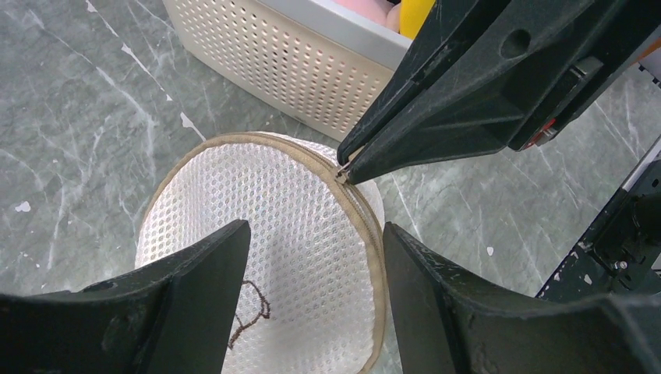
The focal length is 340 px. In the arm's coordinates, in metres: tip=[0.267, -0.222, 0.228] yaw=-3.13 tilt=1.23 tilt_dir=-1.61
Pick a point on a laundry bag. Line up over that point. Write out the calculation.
Laundry bag: at (273, 202)
Where the gripper would land: (312, 234)
Offset right in the picture ≈ -0.019 m
Offset up in the picture ≈ 0.017 m
Picture right, in the arm's axes = (cos(yaw), sin(yaw)) = (cos(-3.13), sin(-3.13)) = (-1.000, -0.012)
Picture up, in the arm's axes = (-sin(yaw), cos(yaw)) = (0.012, -1.000)
Move = offset right · picture right + offset up · picture up = -0.019 · (-1.000, -0.012) + 0.017 · (0.012, -1.000) = (0.019, -0.017) m
Goal = tip + move = (0.267, -0.222) + (0.019, -0.017) = (0.286, -0.239) m
Length of the move = √(0.019² + (-0.017)²) = 0.025 m
Already lined up (within 0.02 m)? 0.025 ≥ 0.02, so no
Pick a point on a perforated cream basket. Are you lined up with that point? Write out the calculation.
Perforated cream basket: at (312, 70)
Where the gripper would land: (312, 234)
Offset right in the picture ≈ 0.005 m
Offset up in the picture ≈ 0.165 m
Picture right, in the arm's axes = (cos(yaw), sin(yaw)) = (cos(-3.13), sin(-3.13)) = (-1.000, -0.012)
Picture up, in the arm's axes = (-sin(yaw), cos(yaw)) = (0.012, -1.000)
Move = offset right · picture right + offset up · picture up = 0.005 · (-1.000, -0.012) + 0.165 · (0.012, -1.000) = (-0.003, -0.165) m
Goal = tip + move = (0.267, -0.222) + (-0.003, -0.165) = (0.264, -0.387) m
Length of the move = √((-0.003)² + (-0.165)²) = 0.165 m
Lined up (within 0.02 m)? 0.165 ≥ 0.02, so no
